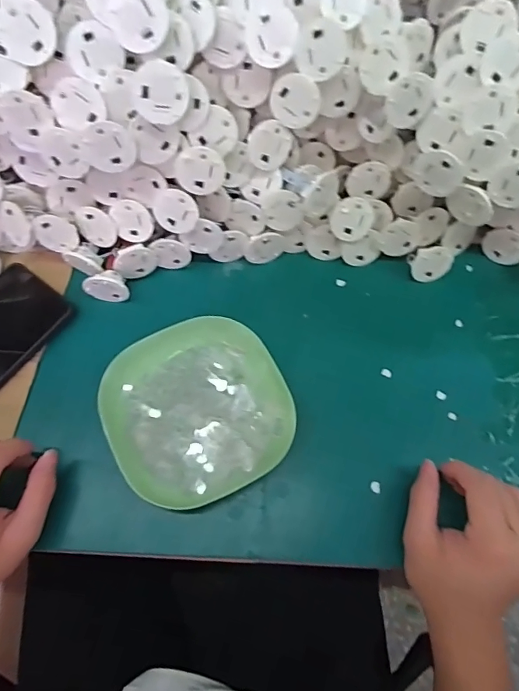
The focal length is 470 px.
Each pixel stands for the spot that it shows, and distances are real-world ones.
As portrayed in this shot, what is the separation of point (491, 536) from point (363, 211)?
0.275 m

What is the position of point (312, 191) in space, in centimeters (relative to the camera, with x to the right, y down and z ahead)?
(4.3, -12.4, 37.7)

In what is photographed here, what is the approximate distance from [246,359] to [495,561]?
232mm

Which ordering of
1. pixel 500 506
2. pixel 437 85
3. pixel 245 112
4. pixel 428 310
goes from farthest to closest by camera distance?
pixel 428 310 > pixel 245 112 > pixel 437 85 > pixel 500 506

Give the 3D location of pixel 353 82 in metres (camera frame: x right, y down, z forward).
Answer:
(0.073, -0.205, 0.364)

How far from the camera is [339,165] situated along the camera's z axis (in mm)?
438

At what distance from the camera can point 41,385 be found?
1.340 feet

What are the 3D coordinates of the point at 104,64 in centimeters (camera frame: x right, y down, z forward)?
(-11.2, -20.3, 33.8)

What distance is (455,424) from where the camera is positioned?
15.80 inches

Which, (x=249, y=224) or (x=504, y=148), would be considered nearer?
(x=504, y=148)

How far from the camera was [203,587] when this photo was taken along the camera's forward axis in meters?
0.616

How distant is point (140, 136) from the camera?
344 millimetres

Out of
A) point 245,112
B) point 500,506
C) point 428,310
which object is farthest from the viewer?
point 428,310

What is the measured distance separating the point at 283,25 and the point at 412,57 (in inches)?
4.30

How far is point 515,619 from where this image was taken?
3.300 ft

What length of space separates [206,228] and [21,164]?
0.163 m

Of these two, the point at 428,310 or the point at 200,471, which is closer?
the point at 200,471

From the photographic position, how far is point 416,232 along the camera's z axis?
0.431 m

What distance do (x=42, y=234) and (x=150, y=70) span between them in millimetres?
171

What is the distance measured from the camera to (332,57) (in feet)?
1.138

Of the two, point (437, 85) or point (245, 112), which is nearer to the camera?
point (437, 85)

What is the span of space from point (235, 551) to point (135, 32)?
37.3 centimetres

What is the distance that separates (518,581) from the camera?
311 mm
